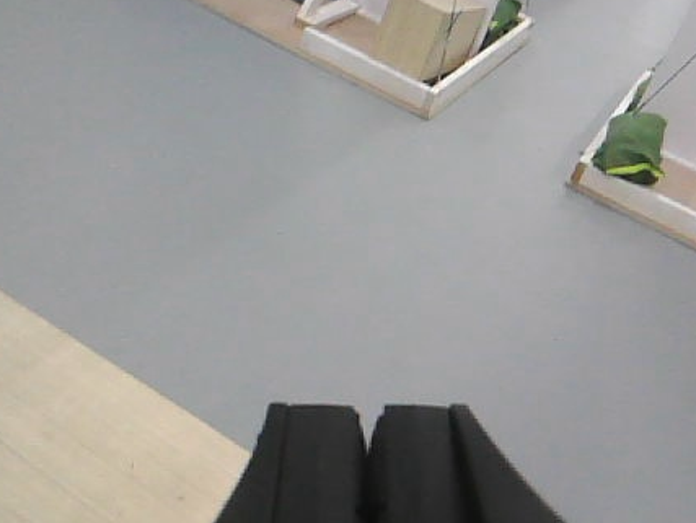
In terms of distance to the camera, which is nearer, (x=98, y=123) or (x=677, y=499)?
(x=677, y=499)

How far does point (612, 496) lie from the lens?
1.593 metres

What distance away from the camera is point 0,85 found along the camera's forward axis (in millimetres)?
2127

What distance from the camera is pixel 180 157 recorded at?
208.7cm

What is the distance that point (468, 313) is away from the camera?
1.910 m

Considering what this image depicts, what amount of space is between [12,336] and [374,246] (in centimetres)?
87.2

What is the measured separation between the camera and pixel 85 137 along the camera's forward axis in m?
2.042

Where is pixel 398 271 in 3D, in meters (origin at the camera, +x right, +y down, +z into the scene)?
(0.124, 0.023, 1.961)

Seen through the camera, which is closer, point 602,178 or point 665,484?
point 665,484

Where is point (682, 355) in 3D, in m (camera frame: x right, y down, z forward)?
(0.839, 0.237, 2.016)

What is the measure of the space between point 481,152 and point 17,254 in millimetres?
1462

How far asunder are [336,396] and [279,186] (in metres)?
0.699

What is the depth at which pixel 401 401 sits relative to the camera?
1.660 meters

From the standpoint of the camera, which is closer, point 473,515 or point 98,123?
point 473,515

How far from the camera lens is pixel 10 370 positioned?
1424 mm

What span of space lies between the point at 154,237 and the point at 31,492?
2.261 ft

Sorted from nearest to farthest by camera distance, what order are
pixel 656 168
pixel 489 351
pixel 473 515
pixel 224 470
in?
pixel 473 515, pixel 224 470, pixel 489 351, pixel 656 168

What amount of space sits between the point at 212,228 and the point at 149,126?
44.3 cm

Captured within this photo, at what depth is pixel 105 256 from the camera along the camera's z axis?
5.650ft

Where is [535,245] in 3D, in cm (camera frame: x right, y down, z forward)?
(52.1, -4.6, 222.4)

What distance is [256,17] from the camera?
2.825 meters

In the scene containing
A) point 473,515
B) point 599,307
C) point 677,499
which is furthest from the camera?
point 599,307

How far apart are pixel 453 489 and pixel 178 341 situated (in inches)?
60.57
